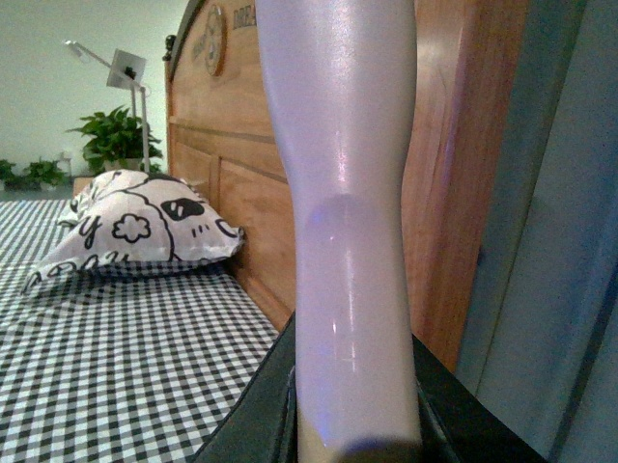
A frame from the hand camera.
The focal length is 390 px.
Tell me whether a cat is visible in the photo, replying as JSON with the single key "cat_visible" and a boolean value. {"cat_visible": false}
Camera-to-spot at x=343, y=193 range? Roughly 79 mm from the viewpoint.
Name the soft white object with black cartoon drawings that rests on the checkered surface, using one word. Pillow
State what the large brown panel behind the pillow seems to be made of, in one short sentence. The brown panel seems to be made of wood.
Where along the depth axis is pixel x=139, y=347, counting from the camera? About 575 mm from the camera.
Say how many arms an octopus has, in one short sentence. An octopus has eight arms.
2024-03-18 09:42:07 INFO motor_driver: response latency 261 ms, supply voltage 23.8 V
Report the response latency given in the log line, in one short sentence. The response latency was 261 ms.
